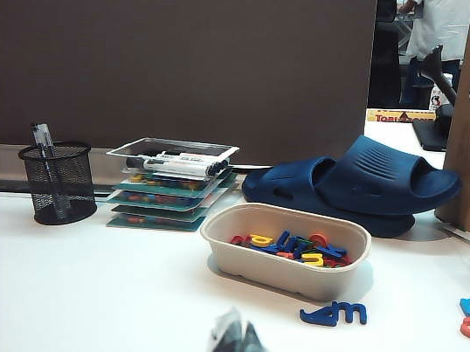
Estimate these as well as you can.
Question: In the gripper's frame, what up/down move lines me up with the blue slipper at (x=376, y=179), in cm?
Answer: Go 19.0 cm down.

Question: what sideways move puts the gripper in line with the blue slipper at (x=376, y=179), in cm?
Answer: 13.0 cm right, roughly.

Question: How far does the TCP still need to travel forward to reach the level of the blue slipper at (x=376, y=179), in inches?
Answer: About 15.0 in, forward only.

